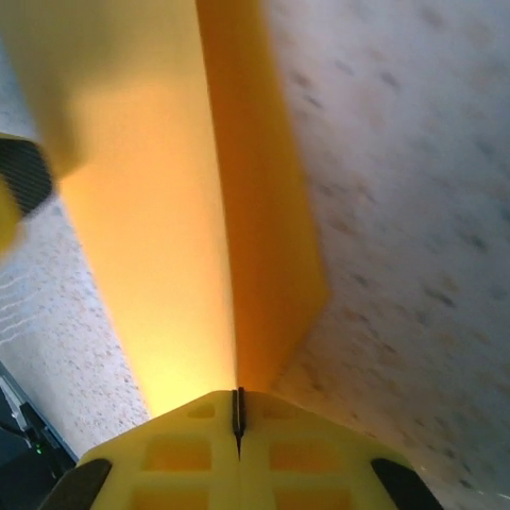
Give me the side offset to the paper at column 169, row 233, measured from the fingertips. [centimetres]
About 1.8 centimetres to the left.
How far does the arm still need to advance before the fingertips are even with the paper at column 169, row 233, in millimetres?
29 millimetres or so.
